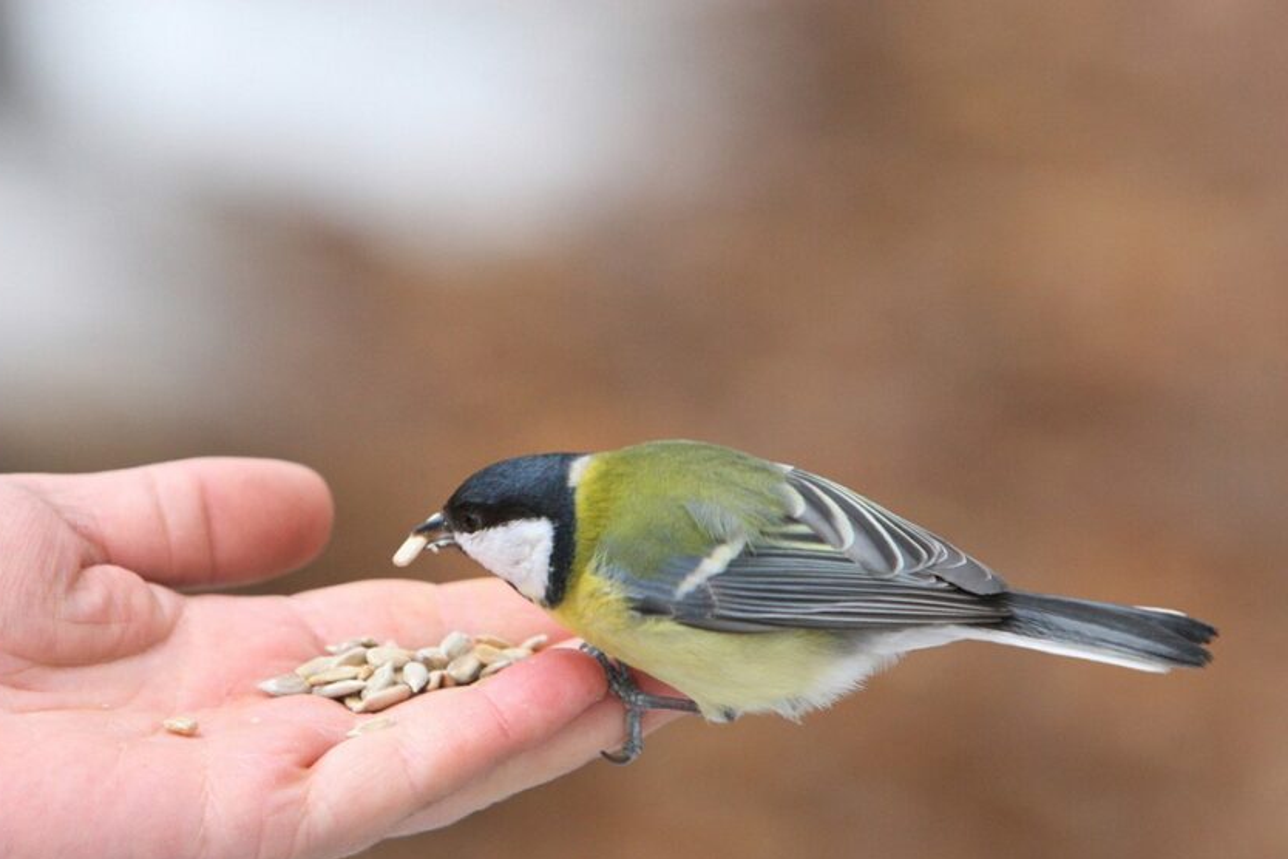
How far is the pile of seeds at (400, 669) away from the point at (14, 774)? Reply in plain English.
Straight-line distance, the pile of seeds at (400, 669) to the point at (14, 774): 3.5 inches.
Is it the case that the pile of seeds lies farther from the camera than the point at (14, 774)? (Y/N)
Y
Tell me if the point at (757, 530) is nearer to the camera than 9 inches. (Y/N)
N
